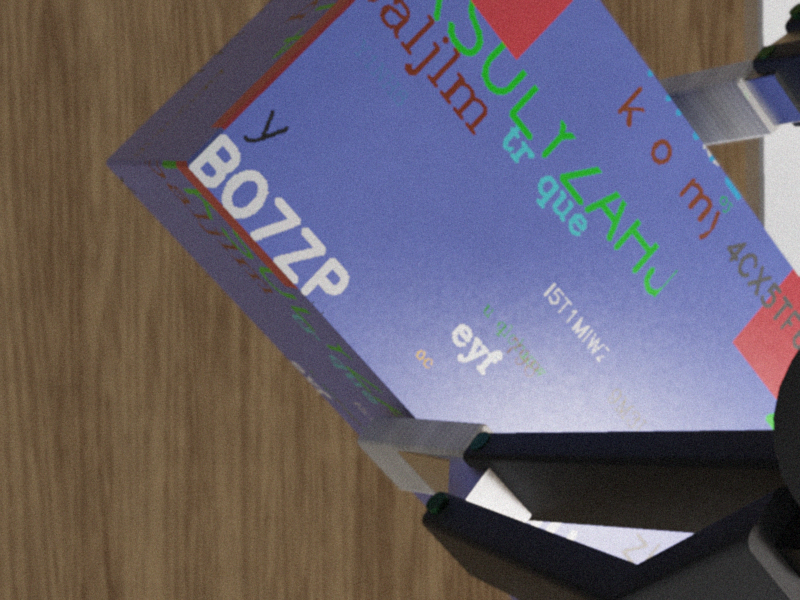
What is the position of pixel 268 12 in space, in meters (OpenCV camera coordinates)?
(-0.030, -0.067, 0.343)

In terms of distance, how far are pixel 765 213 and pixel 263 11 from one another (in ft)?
1.224

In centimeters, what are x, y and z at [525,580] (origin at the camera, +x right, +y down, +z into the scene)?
(2.1, 4.8, 25.2)

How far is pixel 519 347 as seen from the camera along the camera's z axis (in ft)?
1.058

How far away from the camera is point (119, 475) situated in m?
1.620

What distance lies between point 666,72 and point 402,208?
4.394 ft

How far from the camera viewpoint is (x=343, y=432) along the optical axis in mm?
1617

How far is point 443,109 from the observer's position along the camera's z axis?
0.309 m

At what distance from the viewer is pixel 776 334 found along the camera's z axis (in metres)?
0.354

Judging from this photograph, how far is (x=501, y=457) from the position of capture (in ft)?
0.902

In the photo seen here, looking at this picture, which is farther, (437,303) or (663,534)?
(663,534)

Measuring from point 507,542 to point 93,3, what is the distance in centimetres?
142.8

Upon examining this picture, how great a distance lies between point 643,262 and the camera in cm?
33.5

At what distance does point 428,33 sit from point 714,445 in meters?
0.115

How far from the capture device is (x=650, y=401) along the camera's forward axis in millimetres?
340

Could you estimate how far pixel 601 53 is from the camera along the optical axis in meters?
0.325

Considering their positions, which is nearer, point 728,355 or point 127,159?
point 127,159

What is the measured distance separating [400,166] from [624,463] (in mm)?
88

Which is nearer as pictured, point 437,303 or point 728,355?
point 437,303

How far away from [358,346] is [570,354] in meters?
0.052

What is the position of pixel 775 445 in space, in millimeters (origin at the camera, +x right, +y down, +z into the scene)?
(53, 21, 209)
